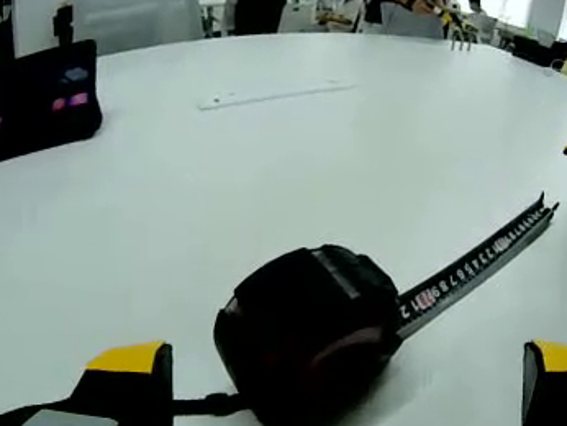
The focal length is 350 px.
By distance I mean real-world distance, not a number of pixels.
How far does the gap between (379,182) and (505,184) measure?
0.163 m

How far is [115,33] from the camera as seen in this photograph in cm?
91.0

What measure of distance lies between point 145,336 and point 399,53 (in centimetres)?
105.4

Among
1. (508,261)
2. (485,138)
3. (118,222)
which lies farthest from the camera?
(485,138)

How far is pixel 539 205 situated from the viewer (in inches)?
11.36

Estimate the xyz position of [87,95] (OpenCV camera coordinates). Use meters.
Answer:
(-0.286, -0.153, 0.417)

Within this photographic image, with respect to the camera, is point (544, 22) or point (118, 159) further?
point (544, 22)

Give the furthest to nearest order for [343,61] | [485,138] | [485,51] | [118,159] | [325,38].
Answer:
1. [485,51]
2. [325,38]
3. [343,61]
4. [485,138]
5. [118,159]

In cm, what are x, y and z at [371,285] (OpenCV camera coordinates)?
(3.4, 2.9, 13.3)

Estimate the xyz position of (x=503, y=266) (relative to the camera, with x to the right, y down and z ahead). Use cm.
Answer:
(18.1, 4.9, 24.6)

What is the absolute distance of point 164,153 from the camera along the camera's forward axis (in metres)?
0.396

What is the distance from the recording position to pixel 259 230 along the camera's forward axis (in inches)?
11.46

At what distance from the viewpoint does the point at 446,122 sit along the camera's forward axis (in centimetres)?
50.4

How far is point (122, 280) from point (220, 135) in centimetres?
24.5

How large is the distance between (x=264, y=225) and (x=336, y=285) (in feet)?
0.561

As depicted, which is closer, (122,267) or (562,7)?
(122,267)

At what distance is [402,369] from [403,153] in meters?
0.288

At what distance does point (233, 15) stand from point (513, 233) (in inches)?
121.06

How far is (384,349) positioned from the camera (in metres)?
0.159

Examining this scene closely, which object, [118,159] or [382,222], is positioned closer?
[382,222]

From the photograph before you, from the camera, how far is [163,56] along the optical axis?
0.821 meters

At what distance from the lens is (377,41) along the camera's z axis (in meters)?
1.118

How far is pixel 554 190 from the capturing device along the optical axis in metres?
0.342
